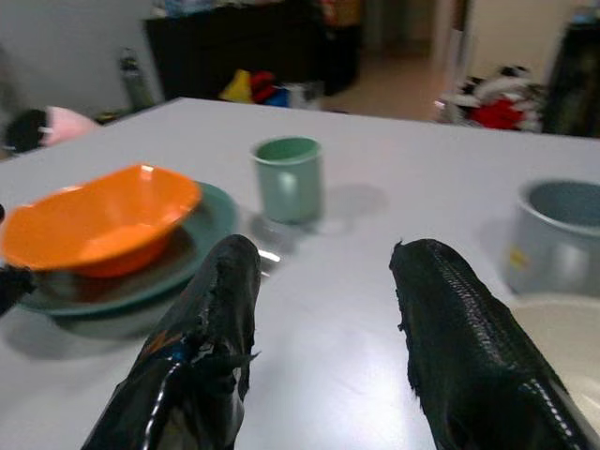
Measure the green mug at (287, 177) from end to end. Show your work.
True span: about 9.8 cm
Edges: (287, 138), (287, 222)
Span in the image = 222 - 138 = 84 px
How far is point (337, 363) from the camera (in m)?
0.274
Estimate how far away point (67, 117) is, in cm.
101.0
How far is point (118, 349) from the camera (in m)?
0.301
